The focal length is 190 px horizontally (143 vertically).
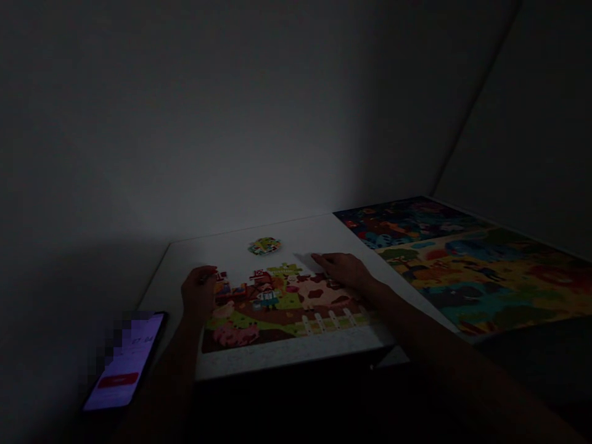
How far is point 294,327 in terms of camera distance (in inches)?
13.12

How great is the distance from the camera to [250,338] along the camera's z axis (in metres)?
0.32

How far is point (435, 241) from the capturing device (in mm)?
523

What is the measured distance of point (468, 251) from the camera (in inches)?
19.17

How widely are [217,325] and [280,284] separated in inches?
6.17

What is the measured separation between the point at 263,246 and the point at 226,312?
0.22 meters

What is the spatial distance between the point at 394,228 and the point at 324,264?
0.914 feet

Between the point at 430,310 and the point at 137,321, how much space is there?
0.54 metres

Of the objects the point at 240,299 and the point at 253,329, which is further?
the point at 240,299

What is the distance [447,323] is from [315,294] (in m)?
0.20

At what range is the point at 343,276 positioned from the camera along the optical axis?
0.40m

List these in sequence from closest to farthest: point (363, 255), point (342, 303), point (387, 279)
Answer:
point (342, 303)
point (387, 279)
point (363, 255)

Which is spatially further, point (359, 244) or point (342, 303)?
point (359, 244)

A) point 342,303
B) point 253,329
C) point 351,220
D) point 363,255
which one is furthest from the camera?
point 351,220

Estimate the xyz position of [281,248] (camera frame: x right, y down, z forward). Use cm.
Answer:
(-4.2, 9.6, 52.7)

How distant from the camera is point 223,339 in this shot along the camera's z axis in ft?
1.04

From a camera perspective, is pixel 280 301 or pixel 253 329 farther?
pixel 280 301

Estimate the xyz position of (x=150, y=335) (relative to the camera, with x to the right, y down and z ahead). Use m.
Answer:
(-0.269, 0.280, 0.317)

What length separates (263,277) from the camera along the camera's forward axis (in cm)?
44.0

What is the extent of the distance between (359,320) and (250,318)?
0.632ft

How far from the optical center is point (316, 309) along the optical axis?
0.36 m

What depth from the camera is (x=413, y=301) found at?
1.234ft

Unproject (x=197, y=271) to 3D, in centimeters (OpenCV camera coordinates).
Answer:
(-20.0, 13.3, 36.4)
